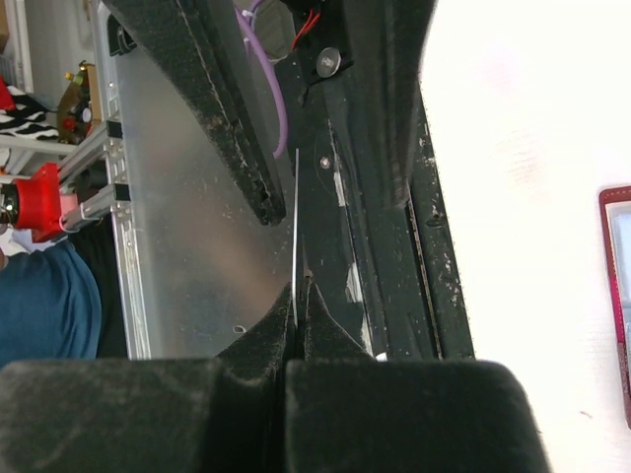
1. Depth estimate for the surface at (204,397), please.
1.4 in.
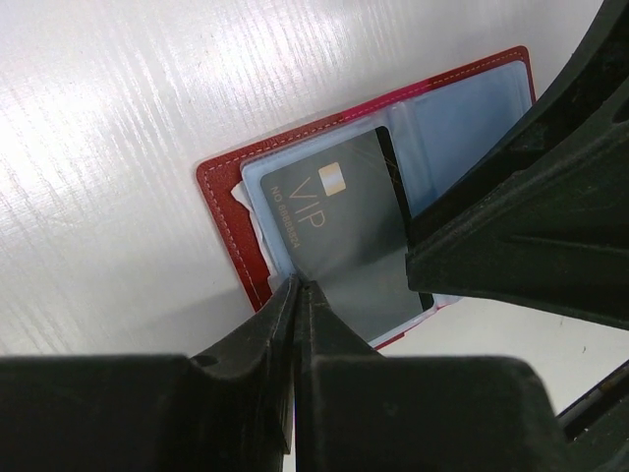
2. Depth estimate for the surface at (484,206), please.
4.5 in.
